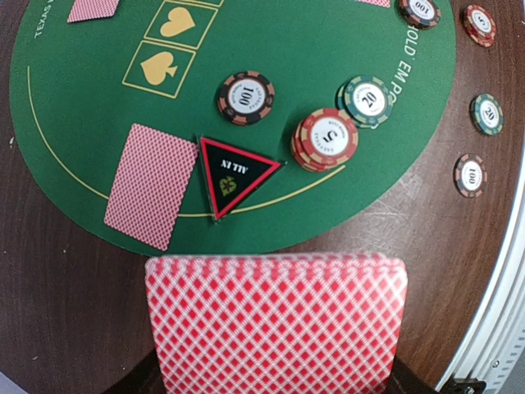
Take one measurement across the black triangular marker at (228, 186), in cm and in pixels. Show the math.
True size ≈ 5.3 cm
Opposite edges: (217, 221), (241, 150)
Size in pixels = √((241 - 217)² + (221 - 150)²) = 75 px
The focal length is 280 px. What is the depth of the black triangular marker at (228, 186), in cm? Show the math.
Distance = focal length × true size / size in pixels = 280 × 5.3 / 75 = 19.8 cm
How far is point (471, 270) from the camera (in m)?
0.211
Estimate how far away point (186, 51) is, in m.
0.195
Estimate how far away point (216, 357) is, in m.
0.061
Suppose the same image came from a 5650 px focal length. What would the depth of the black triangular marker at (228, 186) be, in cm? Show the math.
Distance = focal length × true size / size in pixels = 5650 × 5.3 / 75 = 399.3 cm
